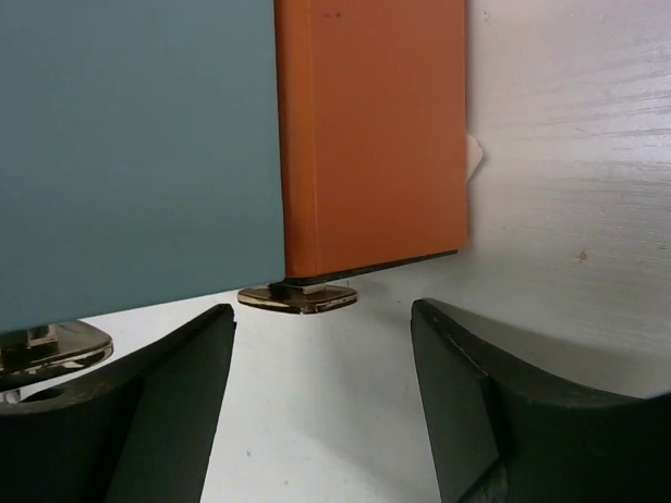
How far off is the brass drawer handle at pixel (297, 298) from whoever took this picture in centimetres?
11.2

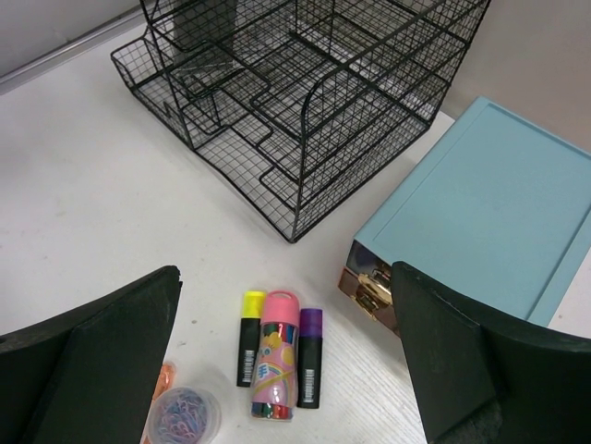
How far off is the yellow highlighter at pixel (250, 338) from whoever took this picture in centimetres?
41.1

